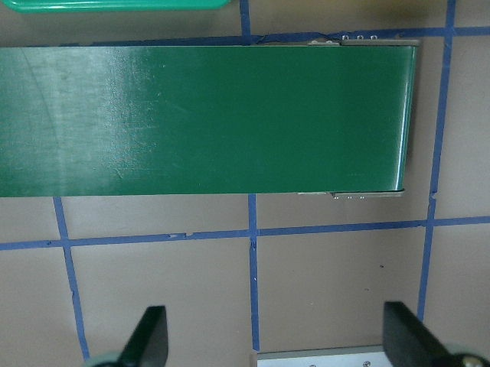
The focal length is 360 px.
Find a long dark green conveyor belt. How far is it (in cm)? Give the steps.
Pixel: (222, 118)
Edge pixels: (207, 46), (209, 192)
Size in the image = √((209 - 207)² + (192 - 46)²) = 146 px
Real size ≈ 14.6 cm
Distance from the camera = focal length · real size / size in the image = 360 · 14.6 / 146 = 36.0 cm
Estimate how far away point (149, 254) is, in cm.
47.5
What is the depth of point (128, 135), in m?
0.363
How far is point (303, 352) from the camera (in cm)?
52.2
